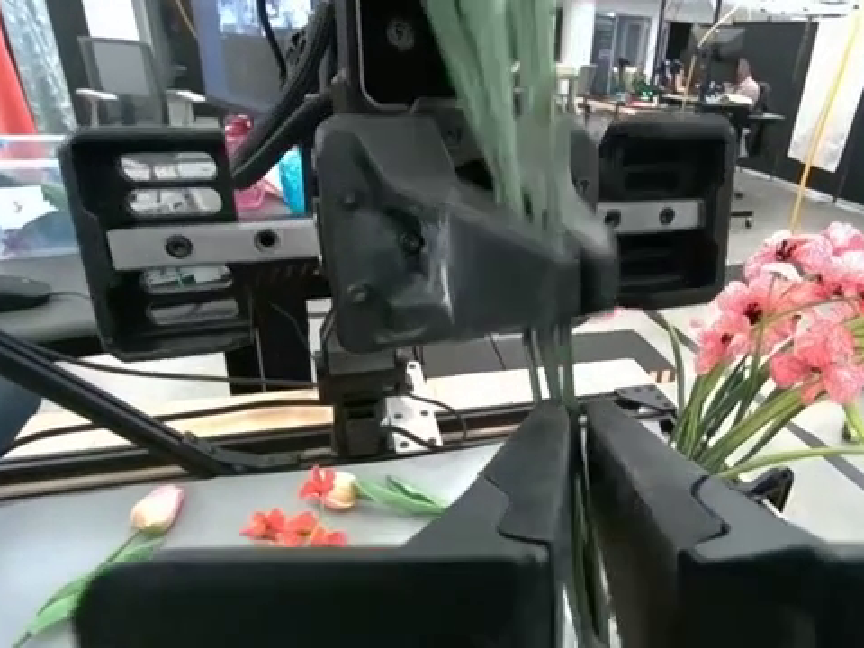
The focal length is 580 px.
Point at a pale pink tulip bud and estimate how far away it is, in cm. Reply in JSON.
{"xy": [155, 512], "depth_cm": 51.4}
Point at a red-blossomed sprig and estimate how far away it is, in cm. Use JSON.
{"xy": [807, 324], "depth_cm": 23.4}
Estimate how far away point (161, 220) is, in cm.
14.5
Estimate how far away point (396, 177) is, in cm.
13.6
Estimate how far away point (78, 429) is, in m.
0.62
